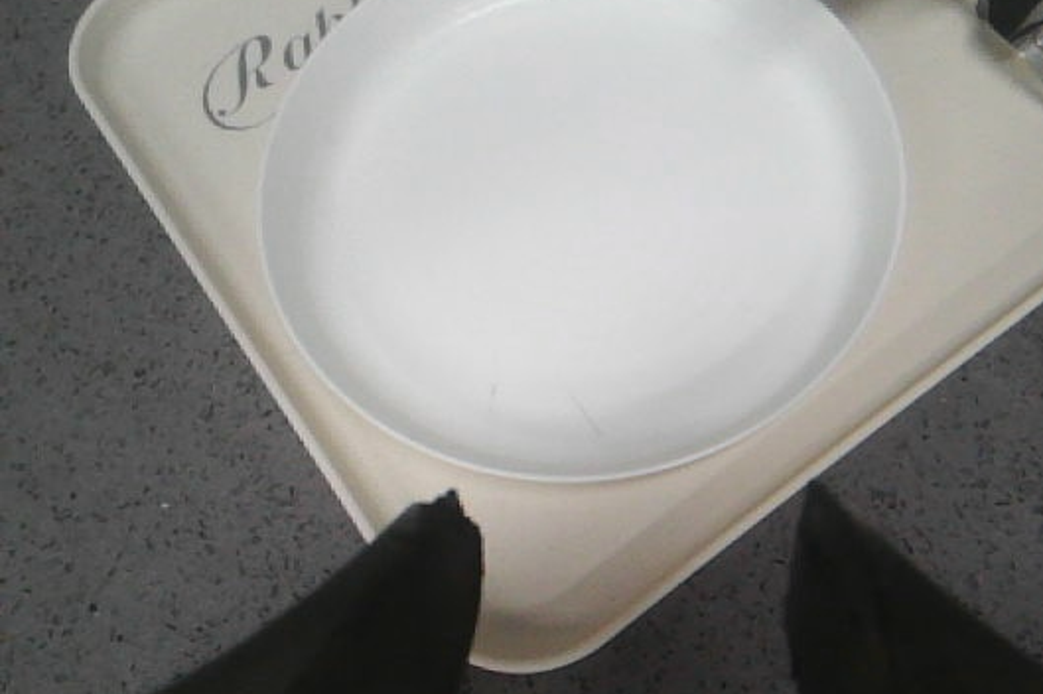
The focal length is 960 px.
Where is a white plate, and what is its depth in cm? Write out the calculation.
Position in the image: (580, 223)
Edge pixels: (263, 201), (902, 201)
Size in the image = 902 − 263 = 639 px
Physical size ≈ 18.4 cm
Distance from the camera = focal length × physical size / size in the image = 960 × 18.4 / 639 = 27.6 cm
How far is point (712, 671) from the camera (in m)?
0.244
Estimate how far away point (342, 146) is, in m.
0.301
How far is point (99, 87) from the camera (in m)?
0.313
